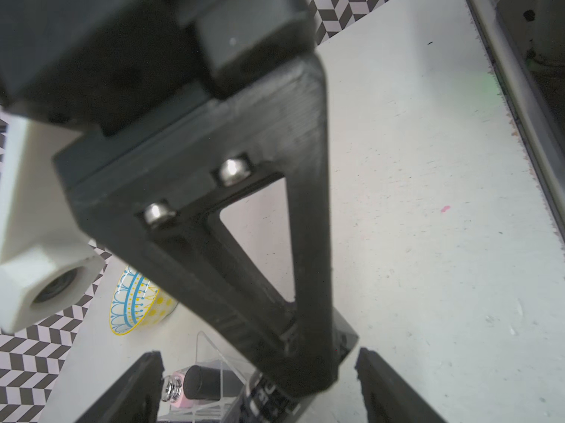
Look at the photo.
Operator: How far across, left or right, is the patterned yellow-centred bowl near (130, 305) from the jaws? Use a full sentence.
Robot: Taken left-right from the claw, the patterned yellow-centred bowl near (130, 305) is located 0.170 metres to the left.
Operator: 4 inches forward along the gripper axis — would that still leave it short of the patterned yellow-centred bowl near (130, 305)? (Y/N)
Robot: Y.
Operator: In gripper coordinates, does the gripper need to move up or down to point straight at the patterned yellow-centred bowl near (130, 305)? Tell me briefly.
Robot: It's down.
